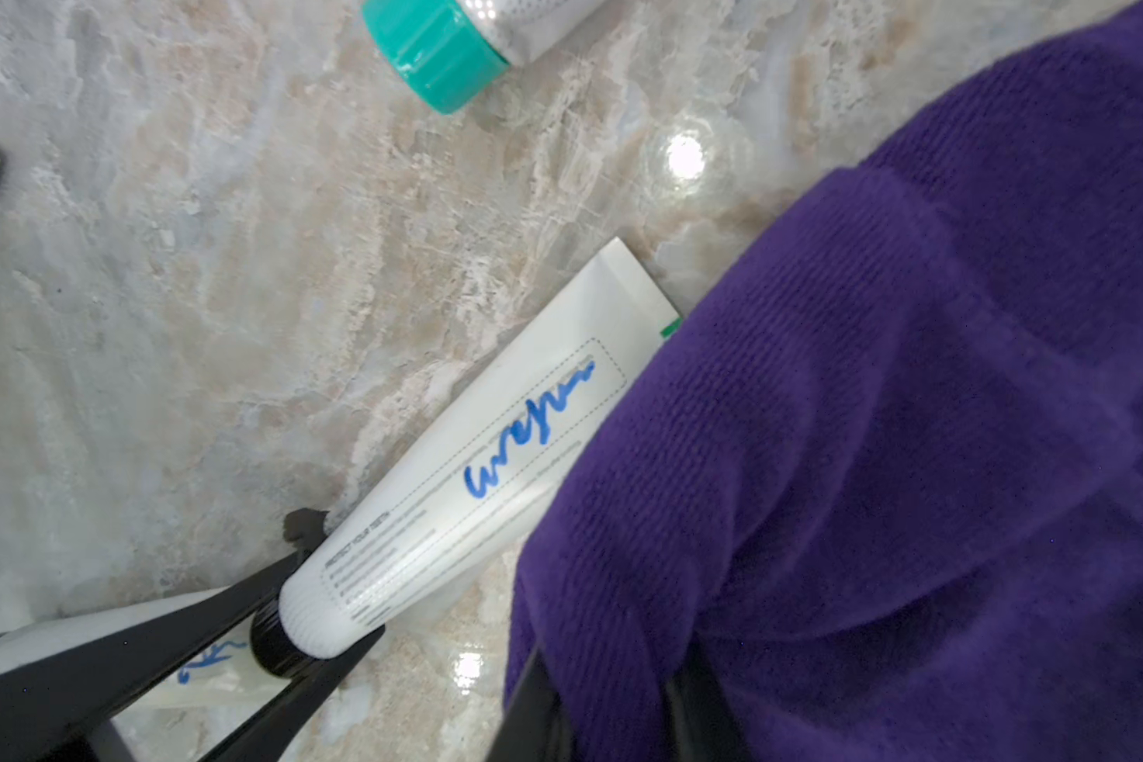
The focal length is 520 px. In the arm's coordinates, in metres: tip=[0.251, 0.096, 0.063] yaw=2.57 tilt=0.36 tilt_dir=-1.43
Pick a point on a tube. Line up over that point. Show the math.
Tube: at (476, 468)
Where the gripper would land: (682, 489)
Gap right in the image ≈ -0.054 m
Gap up in the image ≈ 0.008 m
Image right, in the arm's axes = (cos(yaw), sin(yaw)) = (cos(2.57), sin(2.57)) = (-0.841, 0.541)
Image up, in the arm's axes = (-sin(yaw), cos(yaw)) = (-0.541, -0.841)
Move = gap right × image right + gap up × image up = -0.054 × (-0.841, 0.541) + 0.008 × (-0.541, -0.841) = (0.041, -0.036) m
New position = tip + move = (0.251, 0.096) + (0.041, -0.036) = (0.292, 0.060) m
Distance to move = √(0.041² + (-0.036)²) = 0.055 m
Lined up already (within 0.02 m)? 0.055 ≥ 0.02, so no
